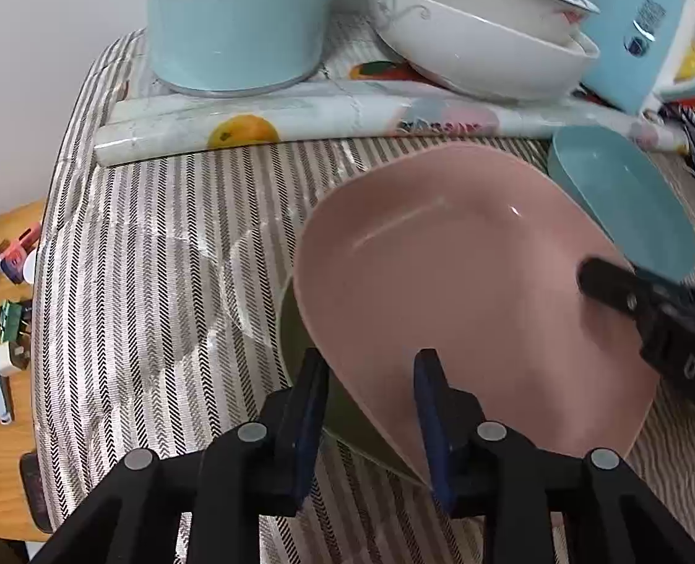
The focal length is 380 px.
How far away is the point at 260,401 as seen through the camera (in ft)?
0.48

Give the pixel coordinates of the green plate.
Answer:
(295,337)

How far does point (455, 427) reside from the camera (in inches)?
3.17

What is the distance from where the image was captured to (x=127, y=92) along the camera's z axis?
8.19 inches

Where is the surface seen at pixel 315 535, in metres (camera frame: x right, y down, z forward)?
(-0.014, 0.099, 0.125)

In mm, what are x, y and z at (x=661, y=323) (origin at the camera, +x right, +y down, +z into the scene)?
(92, 14, 83)

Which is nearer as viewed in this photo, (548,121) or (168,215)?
(168,215)

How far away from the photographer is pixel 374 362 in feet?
0.42

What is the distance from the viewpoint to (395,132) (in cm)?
21.3

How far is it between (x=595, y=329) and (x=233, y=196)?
7.42 inches

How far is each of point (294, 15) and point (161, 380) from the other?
0.21 metres

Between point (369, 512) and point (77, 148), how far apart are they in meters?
0.25

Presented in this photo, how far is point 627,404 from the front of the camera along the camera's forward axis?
4.76 inches

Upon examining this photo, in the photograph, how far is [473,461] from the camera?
0.239 feet

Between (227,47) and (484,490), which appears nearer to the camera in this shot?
(484,490)

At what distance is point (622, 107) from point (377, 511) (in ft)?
1.49

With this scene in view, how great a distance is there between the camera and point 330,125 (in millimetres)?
200

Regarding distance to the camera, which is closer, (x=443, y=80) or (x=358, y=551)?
(x=358, y=551)
